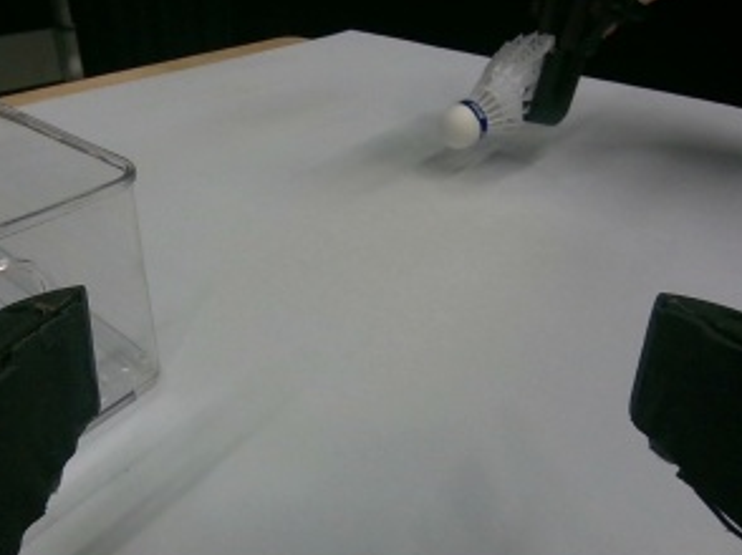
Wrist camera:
<question>The white shuttlecock — how wide is it in reality? A rough figure will do.</question>
<answer>32 mm, roughly.</answer>
<question>The white shuttlecock — real length? A rough figure will do.</question>
<answer>I'd guess 85 mm.</answer>
